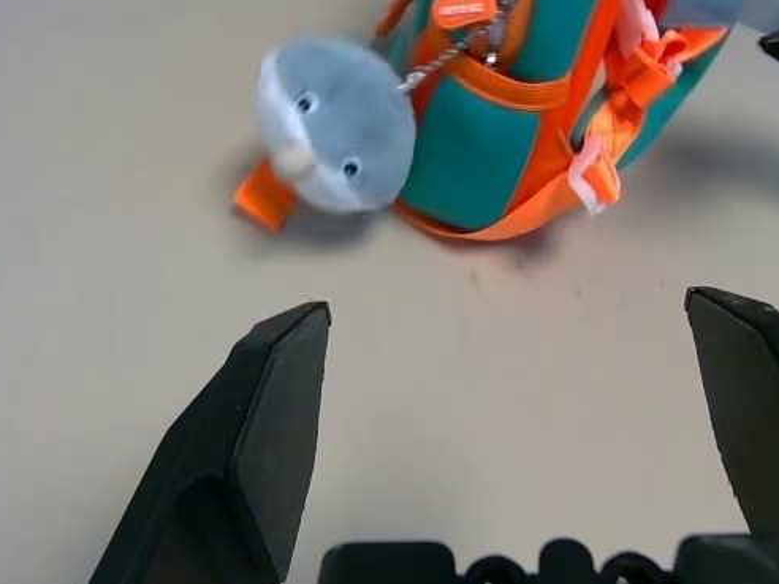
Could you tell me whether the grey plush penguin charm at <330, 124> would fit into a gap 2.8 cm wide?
Nope.
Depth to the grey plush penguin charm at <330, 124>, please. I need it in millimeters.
269 mm.
